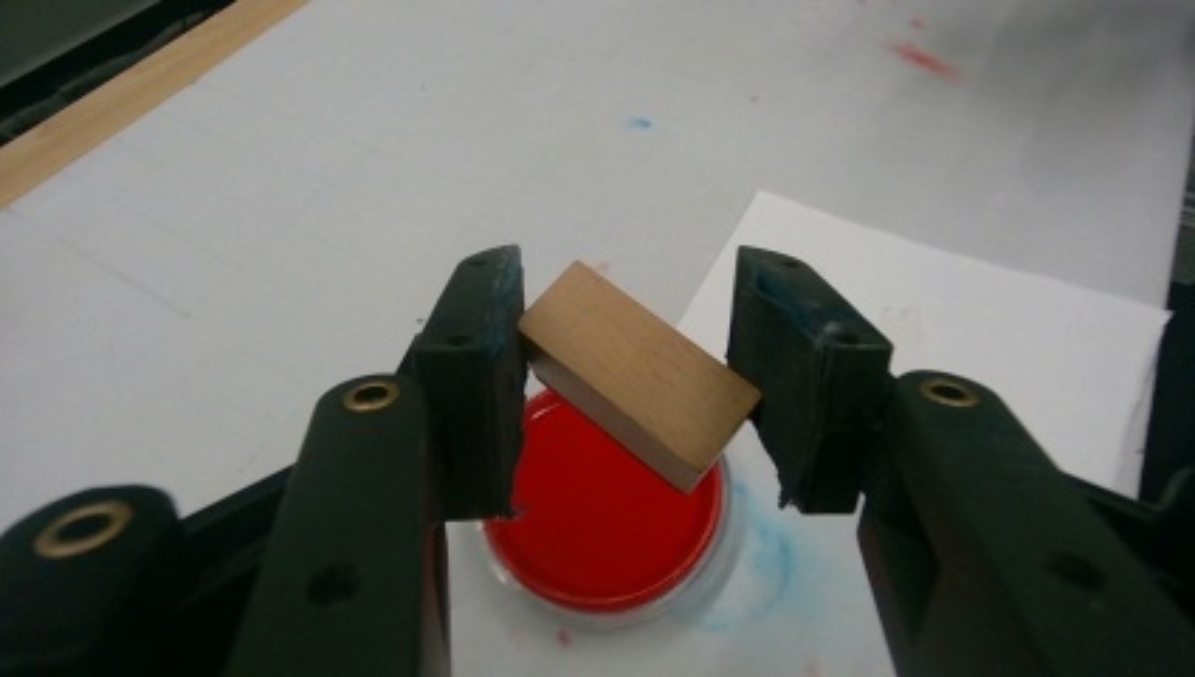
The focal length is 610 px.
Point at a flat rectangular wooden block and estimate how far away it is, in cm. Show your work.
Position in the image: (638, 370)
Edges: (536, 302), (725, 444)
Size in the image = √((725 - 536)² + (444 - 302)²) = 236 px
Real size ≈ 3.4 cm
Distance from the camera = focal length · real size / size in the image = 610 · 3.4 / 236 = 8.8 cm
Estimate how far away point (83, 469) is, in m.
0.22
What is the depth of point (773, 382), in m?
0.09
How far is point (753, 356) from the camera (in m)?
0.09
